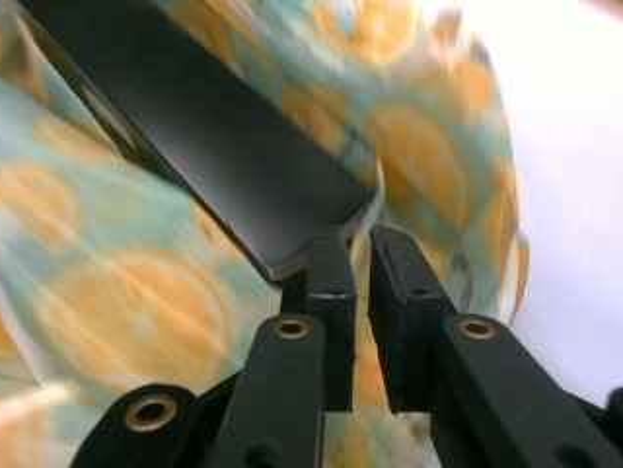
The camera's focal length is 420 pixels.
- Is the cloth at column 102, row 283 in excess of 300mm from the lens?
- no
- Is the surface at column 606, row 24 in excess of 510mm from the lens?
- no
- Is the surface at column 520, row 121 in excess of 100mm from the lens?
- yes
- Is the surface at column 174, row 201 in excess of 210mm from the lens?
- no
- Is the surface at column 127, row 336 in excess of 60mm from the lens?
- yes
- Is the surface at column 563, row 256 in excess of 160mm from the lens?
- yes
